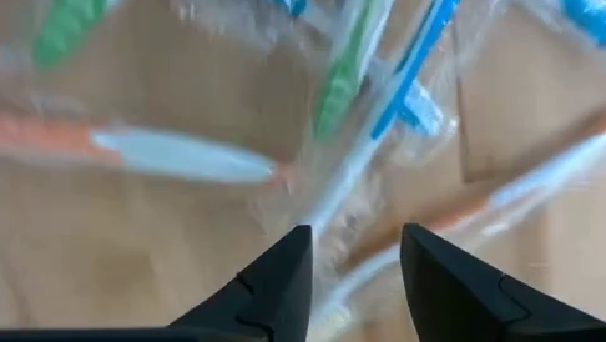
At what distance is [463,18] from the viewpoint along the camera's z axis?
150 millimetres

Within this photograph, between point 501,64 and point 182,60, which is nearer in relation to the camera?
point 182,60

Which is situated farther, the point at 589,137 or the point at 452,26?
the point at 589,137

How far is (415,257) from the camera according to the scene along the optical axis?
90 mm

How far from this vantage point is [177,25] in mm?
133

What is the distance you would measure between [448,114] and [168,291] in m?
0.129

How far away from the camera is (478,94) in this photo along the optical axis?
16.0 cm

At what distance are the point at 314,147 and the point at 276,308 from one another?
3.73 inches

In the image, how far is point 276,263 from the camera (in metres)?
0.080

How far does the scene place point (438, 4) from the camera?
145 mm

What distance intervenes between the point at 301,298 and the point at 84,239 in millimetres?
100

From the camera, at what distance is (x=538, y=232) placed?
0.184 m

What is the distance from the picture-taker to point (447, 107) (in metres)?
0.158

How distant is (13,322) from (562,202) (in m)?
0.231

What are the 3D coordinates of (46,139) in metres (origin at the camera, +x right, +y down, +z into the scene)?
(-0.082, -0.010, 0.135)

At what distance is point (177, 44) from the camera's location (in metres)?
0.135

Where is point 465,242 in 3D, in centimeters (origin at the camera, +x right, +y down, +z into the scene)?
(7.2, 3.2, 17.4)

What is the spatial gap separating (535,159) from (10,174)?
200mm

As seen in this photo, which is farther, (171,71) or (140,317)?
(140,317)

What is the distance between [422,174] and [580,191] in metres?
0.085

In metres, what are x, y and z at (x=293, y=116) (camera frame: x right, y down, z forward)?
(-0.003, -0.020, 0.148)
